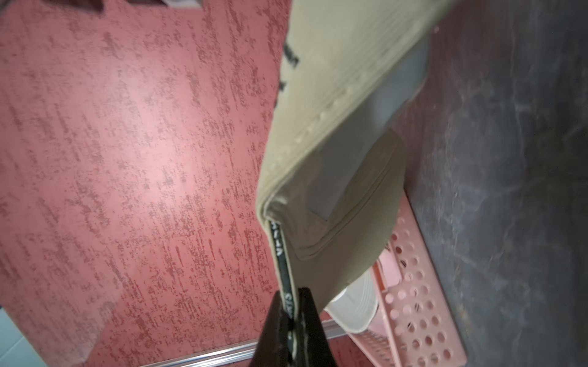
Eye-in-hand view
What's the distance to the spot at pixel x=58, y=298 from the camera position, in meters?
~0.550 meters.
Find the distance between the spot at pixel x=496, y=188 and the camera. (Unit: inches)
~6.5 inches.
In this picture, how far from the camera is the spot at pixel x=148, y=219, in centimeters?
~52.4 centimeters.
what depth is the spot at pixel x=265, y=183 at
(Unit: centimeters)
~7.3 centimeters.
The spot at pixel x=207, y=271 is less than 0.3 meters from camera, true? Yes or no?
No.
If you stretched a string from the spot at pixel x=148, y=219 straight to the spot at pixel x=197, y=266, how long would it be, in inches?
~7.0 inches.
